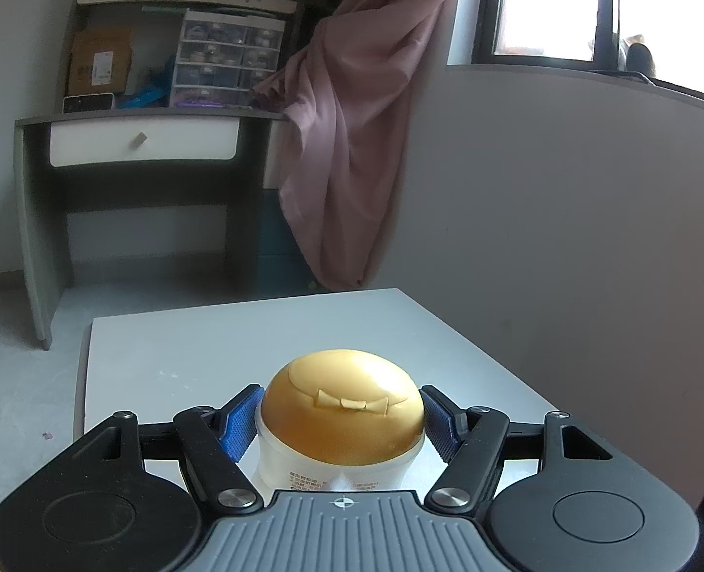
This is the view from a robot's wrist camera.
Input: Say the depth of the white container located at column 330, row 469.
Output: Roughly 103 mm.
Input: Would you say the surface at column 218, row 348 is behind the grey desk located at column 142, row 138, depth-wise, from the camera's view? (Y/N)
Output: N.
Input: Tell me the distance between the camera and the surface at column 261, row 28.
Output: Roughly 1066 mm.
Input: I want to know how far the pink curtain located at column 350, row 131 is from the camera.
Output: Roughly 1068 mm.
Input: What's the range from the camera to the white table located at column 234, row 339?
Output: Roughly 342 mm.
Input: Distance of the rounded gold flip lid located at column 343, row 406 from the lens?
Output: Roughly 108 mm.
